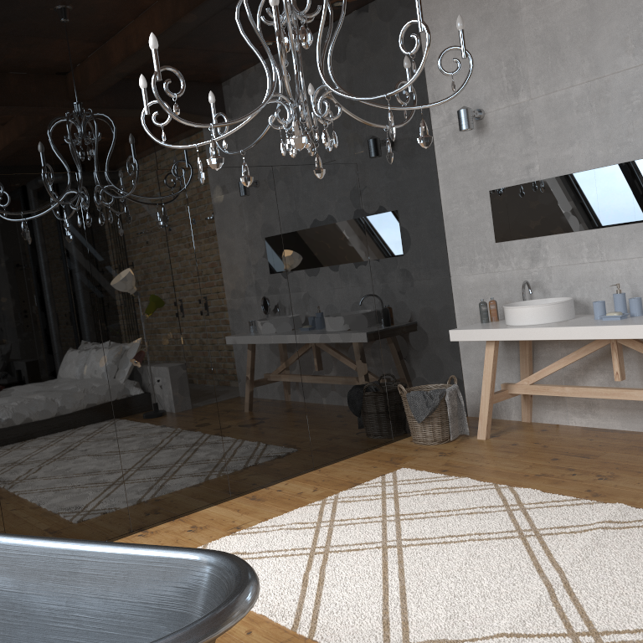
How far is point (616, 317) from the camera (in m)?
4.415
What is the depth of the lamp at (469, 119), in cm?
524.9
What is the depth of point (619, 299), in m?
4.494
